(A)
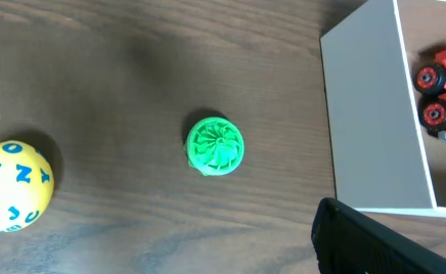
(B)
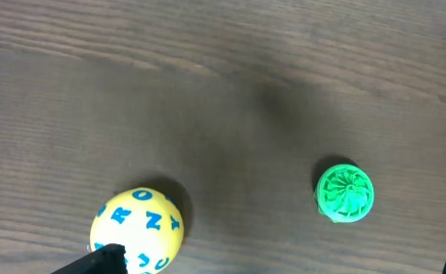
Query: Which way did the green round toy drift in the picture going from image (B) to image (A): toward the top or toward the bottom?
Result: toward the top
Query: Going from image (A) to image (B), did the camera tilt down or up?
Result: up
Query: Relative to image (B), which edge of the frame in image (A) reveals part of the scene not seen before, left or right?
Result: right
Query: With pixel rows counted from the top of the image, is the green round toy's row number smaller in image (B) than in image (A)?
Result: no
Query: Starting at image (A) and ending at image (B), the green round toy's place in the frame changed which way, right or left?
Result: right
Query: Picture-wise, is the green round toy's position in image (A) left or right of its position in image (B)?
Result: left
